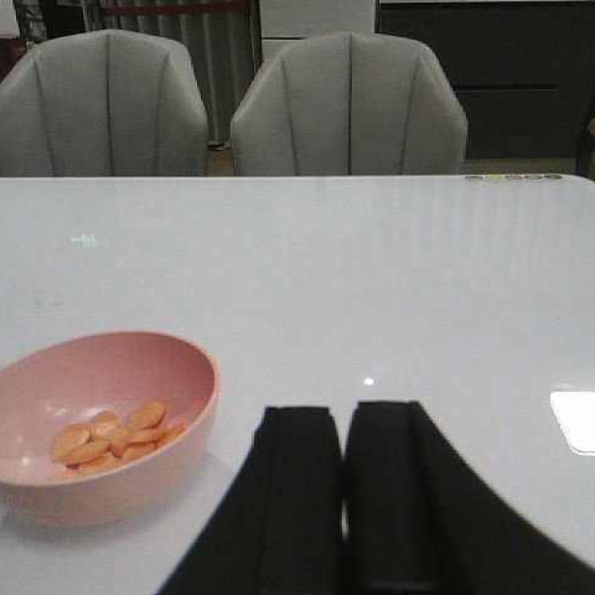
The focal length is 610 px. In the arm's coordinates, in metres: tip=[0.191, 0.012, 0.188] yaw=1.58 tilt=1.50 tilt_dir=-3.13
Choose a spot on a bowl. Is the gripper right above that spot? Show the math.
Bowl: pixel (8, 424)
Going straight down, the gripper lands: below the picture
Error right in the picture ≈ -0.182 m
Error up in the picture ≈ 0.174 m
Picture right, in the arm's axes = (cos(yaw), sin(yaw)) = (cos(1.58), sin(1.58)) = (-0.009, 1.000)
Picture up, in the arm's axes = (-sin(yaw), cos(yaw)) = (-1.000, -0.009)
Move = error right × picture right + error up × picture up = -0.182 × (-0.009, 1.000) + 0.174 × (-1.000, -0.009) = (-0.172, -0.184) m
New position = tip + move = (0.191, 0.012) + (-0.172, -0.184) = (0.019, -0.172) m
Length of the move = √((-0.172)² + (-0.184)²) = 0.252 m
Lined up (within 0.02 m)? 0.252 ≥ 0.02, so no
